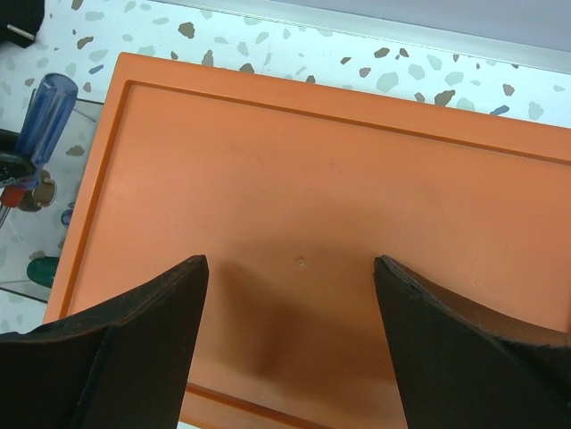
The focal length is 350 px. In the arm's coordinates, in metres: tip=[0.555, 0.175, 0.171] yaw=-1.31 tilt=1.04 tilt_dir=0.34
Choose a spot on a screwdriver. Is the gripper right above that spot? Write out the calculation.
Screwdriver: pixel (52, 105)
Going straight down, the gripper lands at: (291, 262)
Gap right in the image: about -0.135 m
Gap up in the image: about 0.088 m
Image right, in the arm's axes = (cos(yaw), sin(yaw)) = (cos(-1.31), sin(-1.31)) = (0.258, -0.966)
Image up, in the arm's axes = (-sin(yaw), cos(yaw)) = (0.966, 0.258)
Move = gap right * image right + gap up * image up = -0.135 * (0.258, -0.966) + 0.088 * (0.966, 0.258) = (0.050, 0.153) m
New position = tip + move = (0.555, 0.175) + (0.050, 0.153) = (0.605, 0.328) m
Length of the move = sqrt(0.050^2 + 0.153^2) = 0.161 m
Lined up (within 0.02 m)? 0.161 >= 0.02, so no
